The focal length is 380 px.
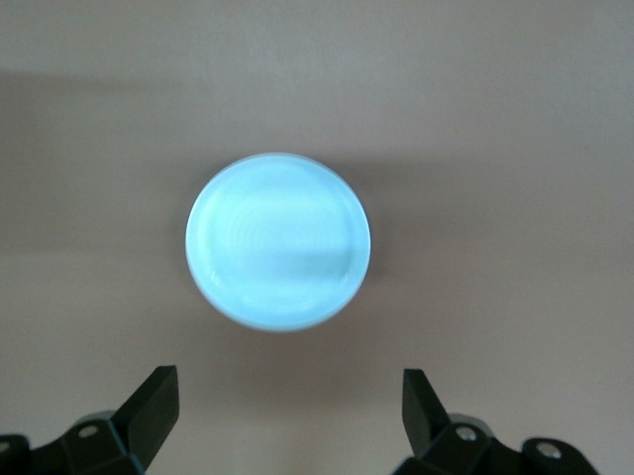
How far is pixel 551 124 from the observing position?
0.370 metres

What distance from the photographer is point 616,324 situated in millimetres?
435

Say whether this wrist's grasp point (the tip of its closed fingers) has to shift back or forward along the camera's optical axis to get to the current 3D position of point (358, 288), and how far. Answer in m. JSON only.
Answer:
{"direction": "forward", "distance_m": 0.244}

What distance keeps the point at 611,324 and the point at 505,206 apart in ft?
0.652

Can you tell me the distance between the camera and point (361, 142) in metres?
0.371

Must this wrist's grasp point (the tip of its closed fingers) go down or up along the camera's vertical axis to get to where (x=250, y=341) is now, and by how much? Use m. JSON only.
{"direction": "down", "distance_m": 0.057}

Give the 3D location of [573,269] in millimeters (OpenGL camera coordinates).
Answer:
(277, -33, -414)

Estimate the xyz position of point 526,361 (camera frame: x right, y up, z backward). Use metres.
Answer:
(0.243, -0.144, -0.447)

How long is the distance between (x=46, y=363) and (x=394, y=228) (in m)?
0.423

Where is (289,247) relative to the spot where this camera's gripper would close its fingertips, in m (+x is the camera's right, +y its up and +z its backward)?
(-0.020, 0.050, -0.238)

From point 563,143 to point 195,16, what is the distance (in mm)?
368

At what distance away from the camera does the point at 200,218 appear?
386 millimetres

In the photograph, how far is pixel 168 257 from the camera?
40.2 cm

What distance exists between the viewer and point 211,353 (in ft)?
1.431

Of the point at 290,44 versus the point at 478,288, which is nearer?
the point at 290,44

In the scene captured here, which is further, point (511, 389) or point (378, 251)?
point (511, 389)

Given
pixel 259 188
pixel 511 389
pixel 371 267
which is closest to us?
pixel 259 188

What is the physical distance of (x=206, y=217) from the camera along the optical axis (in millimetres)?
386

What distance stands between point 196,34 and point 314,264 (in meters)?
0.245

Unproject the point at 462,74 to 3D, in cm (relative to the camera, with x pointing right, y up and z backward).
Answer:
(13.3, 15.3, -35.5)

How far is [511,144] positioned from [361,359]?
28.0 centimetres

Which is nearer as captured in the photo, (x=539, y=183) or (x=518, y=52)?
(x=518, y=52)

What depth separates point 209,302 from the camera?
0.418m

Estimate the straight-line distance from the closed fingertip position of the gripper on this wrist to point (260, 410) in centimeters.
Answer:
33.5

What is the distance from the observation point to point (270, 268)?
0.408 m

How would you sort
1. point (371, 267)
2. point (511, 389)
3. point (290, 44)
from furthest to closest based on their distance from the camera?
point (511, 389), point (371, 267), point (290, 44)

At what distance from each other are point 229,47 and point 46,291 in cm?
32.1
